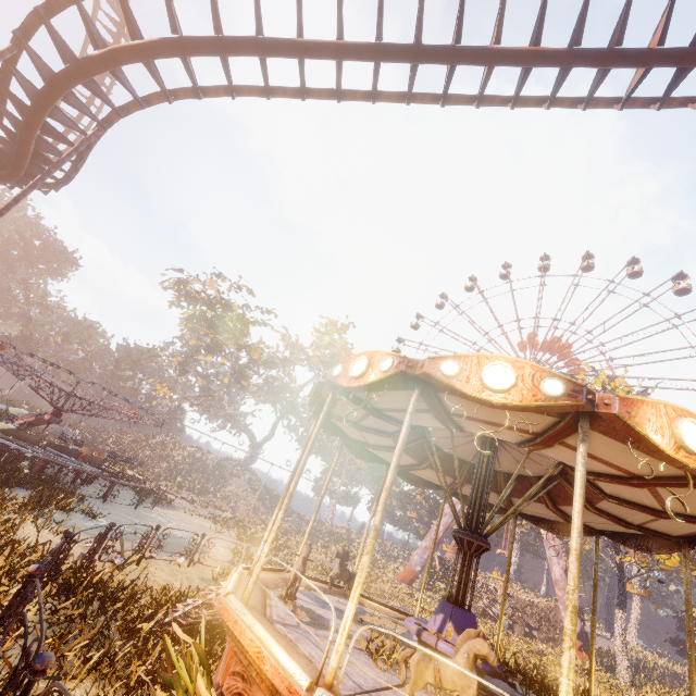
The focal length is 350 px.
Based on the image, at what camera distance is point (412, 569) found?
1375 inches

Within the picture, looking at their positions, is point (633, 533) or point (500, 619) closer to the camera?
point (633, 533)

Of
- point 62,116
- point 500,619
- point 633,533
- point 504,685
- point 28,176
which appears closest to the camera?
point 504,685

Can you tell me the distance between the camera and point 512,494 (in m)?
8.44

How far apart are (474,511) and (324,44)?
10.5 m

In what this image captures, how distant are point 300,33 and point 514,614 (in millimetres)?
42048

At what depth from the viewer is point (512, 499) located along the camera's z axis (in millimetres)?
8578

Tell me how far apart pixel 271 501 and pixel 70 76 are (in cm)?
4974

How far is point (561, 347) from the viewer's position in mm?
44156

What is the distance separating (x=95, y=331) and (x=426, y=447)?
84.5 metres

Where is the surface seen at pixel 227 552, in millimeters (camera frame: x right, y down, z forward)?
(-5190, 8854, 15031)

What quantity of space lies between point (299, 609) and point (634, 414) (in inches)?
228

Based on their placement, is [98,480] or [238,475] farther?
[238,475]

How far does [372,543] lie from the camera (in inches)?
151

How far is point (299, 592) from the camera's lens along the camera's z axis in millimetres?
7188

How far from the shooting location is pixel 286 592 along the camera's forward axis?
549 centimetres

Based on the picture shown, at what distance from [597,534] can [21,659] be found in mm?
10262

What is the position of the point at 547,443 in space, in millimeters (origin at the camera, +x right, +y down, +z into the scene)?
(2699, 1287, 4707)

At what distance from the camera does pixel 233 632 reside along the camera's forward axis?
14.3ft

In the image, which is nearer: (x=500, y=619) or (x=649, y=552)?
(x=649, y=552)

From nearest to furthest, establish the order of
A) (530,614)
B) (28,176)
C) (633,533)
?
(633,533) < (28,176) < (530,614)

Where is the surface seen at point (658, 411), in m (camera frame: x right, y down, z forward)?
(3.40, 0.70, 3.82)

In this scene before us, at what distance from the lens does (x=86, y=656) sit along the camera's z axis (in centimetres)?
511
